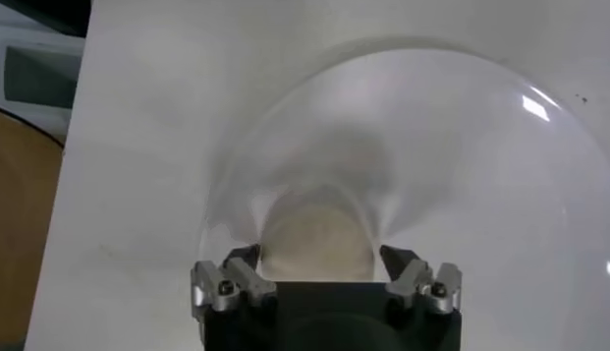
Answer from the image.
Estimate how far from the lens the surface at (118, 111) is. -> About 0.245 m from the camera.
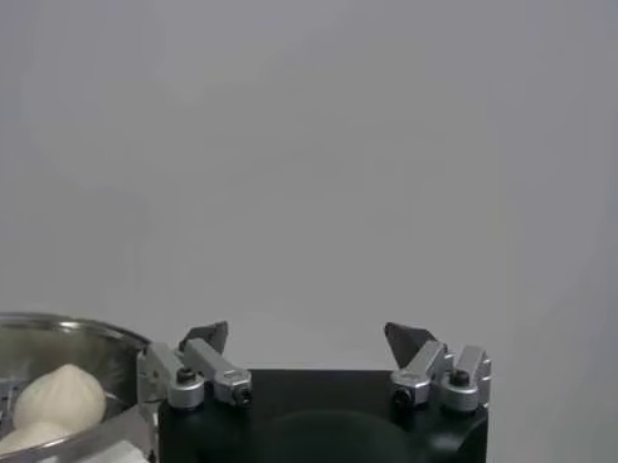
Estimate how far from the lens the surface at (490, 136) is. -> About 0.482 m from the camera.
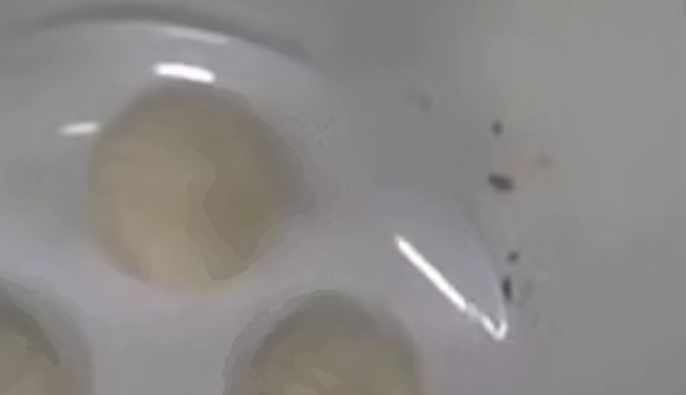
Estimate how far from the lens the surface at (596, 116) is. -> About 0.422 m from the camera.
